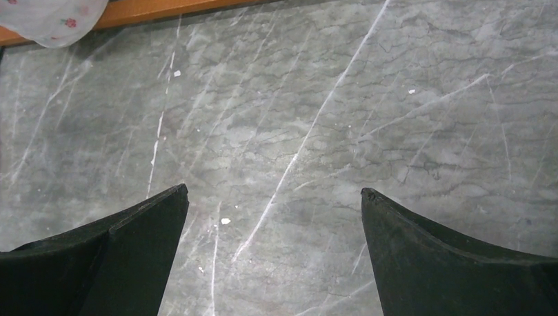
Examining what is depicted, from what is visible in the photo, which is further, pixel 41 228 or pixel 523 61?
pixel 41 228

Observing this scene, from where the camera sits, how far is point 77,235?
8.6 centimetres

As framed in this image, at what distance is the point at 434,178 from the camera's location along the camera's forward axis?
0.195 metres

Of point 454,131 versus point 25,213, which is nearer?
point 454,131

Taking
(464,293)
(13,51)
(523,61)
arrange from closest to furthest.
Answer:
(464,293) → (523,61) → (13,51)

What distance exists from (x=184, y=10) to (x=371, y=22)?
15.7 centimetres

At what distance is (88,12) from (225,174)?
19.7cm

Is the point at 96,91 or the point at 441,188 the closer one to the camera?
the point at 441,188

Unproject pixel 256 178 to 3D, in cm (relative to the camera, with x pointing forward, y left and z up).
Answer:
(24.0, 1.7, -1.6)

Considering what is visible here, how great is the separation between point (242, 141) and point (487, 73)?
0.180m

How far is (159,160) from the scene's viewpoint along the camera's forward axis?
27.5 centimetres

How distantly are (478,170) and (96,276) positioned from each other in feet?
0.678

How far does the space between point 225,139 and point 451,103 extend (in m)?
0.171

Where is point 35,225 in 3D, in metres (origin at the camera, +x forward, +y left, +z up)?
(0.325, 0.263, -0.073)

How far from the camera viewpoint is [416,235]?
8.5 centimetres

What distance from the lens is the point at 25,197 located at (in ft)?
1.100

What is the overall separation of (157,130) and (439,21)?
9.69 inches

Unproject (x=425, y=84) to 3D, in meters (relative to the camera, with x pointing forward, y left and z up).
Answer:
(0.203, -0.101, 0.051)

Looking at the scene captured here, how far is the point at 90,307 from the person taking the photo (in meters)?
0.077

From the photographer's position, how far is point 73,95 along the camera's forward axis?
0.324 m

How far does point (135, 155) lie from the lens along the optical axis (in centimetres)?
28.6

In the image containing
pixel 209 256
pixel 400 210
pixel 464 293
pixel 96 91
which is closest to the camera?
pixel 464 293

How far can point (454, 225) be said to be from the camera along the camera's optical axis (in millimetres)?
189
